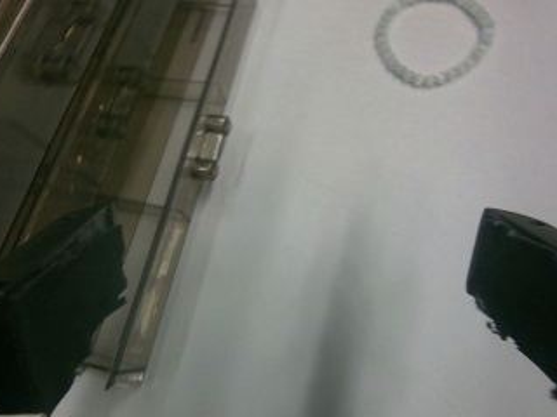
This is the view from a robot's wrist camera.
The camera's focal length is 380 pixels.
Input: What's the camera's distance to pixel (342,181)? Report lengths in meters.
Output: 0.190 meters
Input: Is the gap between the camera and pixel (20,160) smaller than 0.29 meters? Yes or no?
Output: yes
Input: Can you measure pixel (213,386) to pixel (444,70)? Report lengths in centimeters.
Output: 19.8 centimeters
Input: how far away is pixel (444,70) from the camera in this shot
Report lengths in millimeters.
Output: 207 millimeters
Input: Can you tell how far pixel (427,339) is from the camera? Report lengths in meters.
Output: 0.161 meters
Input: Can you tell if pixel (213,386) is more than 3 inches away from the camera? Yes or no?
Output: yes
